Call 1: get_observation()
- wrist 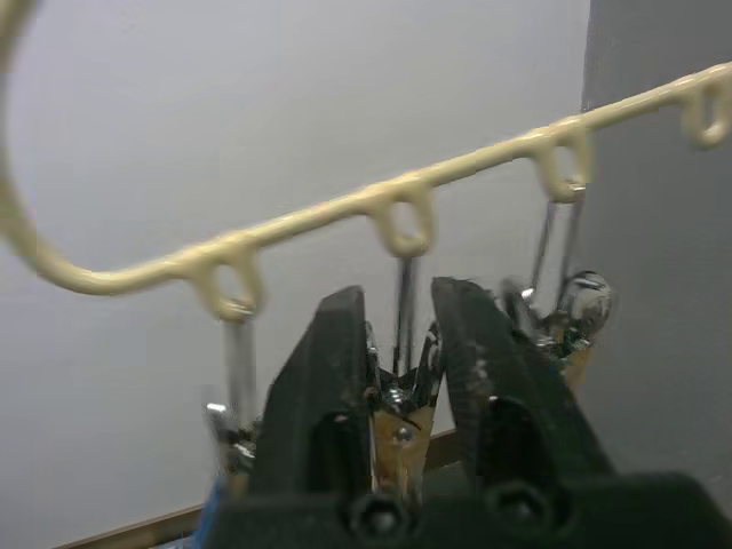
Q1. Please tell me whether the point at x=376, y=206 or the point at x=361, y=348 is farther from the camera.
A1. point at x=376, y=206

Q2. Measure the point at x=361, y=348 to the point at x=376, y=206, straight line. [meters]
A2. 0.050

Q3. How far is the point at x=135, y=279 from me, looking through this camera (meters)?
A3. 0.119

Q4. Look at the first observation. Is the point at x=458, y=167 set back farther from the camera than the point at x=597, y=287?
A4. no

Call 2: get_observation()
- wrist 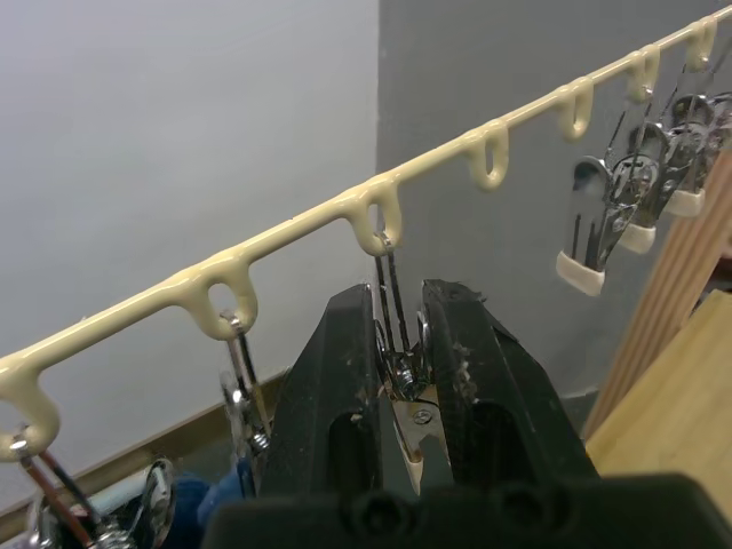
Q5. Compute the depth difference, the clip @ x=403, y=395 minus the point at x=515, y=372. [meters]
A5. 0.028

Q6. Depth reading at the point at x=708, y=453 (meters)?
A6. 0.322

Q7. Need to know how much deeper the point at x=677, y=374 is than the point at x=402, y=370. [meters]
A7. 0.285

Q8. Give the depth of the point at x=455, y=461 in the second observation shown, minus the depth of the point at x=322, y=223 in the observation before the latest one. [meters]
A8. -0.050

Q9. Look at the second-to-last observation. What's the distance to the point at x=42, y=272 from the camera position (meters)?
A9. 0.119

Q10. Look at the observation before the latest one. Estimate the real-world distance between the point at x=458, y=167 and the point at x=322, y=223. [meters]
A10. 0.046

